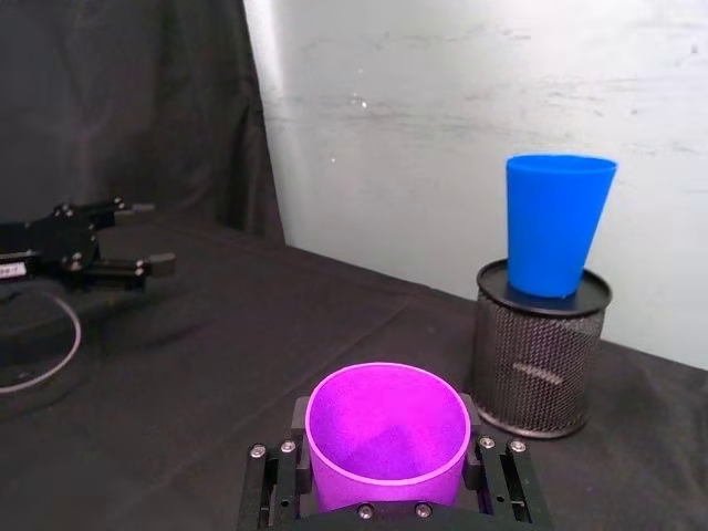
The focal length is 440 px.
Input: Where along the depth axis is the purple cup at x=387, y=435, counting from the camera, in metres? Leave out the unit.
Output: 0.168
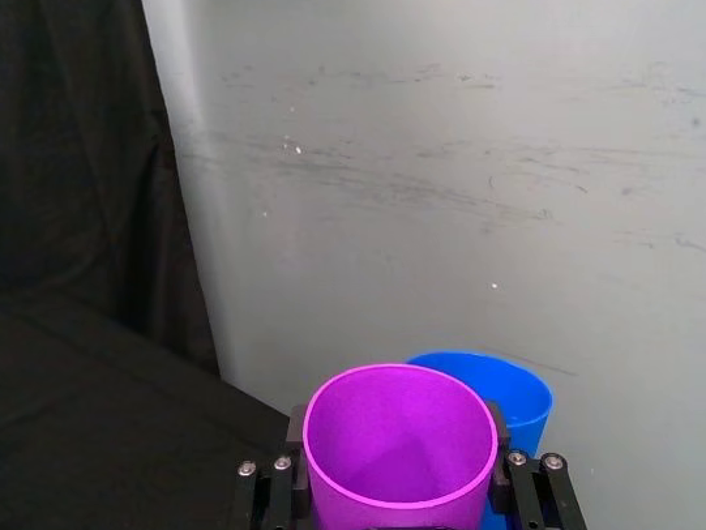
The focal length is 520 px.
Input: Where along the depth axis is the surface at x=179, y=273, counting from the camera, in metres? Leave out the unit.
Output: 0.908
